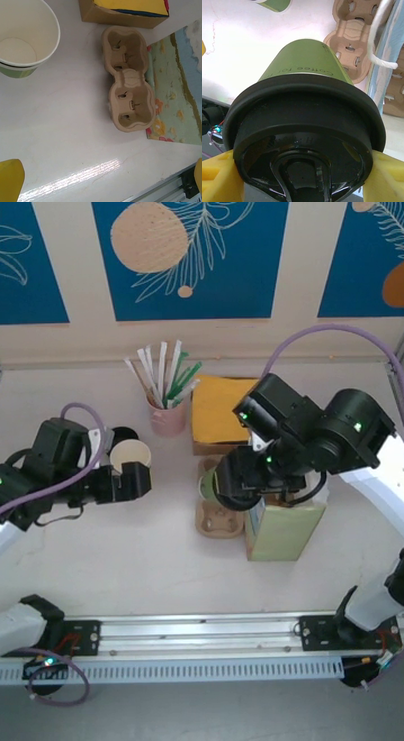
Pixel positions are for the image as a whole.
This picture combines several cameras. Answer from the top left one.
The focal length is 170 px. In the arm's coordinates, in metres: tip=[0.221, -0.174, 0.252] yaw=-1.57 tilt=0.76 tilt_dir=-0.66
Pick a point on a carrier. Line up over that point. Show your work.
Carrier: at (129, 78)
Spot straight below the gripper: (40, 140)
Gap right in the image ≈ 0.157 m
Gap up in the image ≈ 0.118 m
Image right, in the arm's axes = (cos(yaw), sin(yaw)) = (cos(-1.57), sin(-1.57)) = (0.001, -1.000)
Image up, in the arm's axes = (-sin(yaw), cos(yaw)) = (1.000, 0.001)
Move = gap right × image right + gap up × image up = 0.157 × (0.001, -1.000) + 0.118 × (1.000, 0.001) = (0.118, -0.157) m
New position = tip + move = (0.221, -0.174) + (0.118, -0.157) = (0.339, -0.331) m
Length of the move = √(0.118² + (-0.157)²) = 0.196 m
Lined up before moving (within 0.02 m)? 0.196 ≥ 0.02, so no
